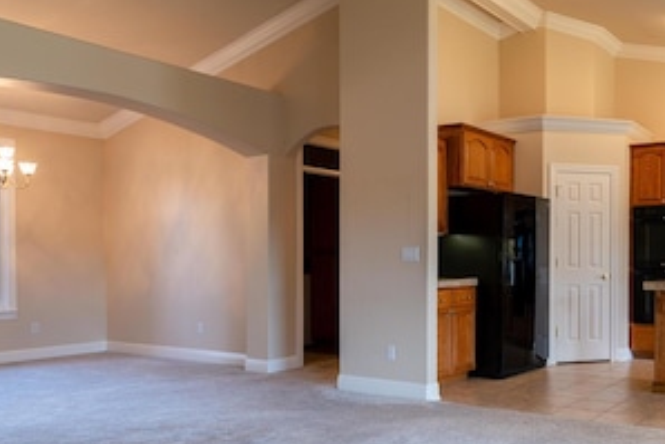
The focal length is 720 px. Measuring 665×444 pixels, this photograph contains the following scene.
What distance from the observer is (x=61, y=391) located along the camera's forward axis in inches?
262

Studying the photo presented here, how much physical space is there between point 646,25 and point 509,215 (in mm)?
2572

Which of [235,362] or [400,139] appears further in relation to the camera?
[235,362]

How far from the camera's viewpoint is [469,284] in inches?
258

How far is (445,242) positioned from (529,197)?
942mm

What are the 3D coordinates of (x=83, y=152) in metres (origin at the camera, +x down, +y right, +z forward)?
(-0.84, -2.92, 9.28)

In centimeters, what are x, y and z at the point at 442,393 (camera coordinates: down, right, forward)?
(143, 94, 593)

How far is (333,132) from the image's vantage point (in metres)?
8.37

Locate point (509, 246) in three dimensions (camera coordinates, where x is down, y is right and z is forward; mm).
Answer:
(230, 1677, 6586)

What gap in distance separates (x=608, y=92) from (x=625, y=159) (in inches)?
41.0

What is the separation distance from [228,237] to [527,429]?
444 centimetres

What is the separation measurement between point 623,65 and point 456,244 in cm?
330

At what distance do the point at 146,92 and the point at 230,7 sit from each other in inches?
61.1

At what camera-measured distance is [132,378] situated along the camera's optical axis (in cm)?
725

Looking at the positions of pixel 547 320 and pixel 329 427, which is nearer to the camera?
pixel 329 427

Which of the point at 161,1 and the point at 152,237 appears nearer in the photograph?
the point at 161,1

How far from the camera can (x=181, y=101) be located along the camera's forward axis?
21.4 feet

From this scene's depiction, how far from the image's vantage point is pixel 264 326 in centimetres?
732

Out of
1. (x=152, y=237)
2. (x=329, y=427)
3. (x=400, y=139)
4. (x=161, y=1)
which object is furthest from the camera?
(x=152, y=237)

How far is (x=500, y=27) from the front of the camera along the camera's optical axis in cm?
776

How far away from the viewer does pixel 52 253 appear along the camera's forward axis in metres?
8.95

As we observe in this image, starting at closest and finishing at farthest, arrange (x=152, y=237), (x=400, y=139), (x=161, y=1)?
(x=400, y=139) → (x=161, y=1) → (x=152, y=237)

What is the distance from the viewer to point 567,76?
7627mm
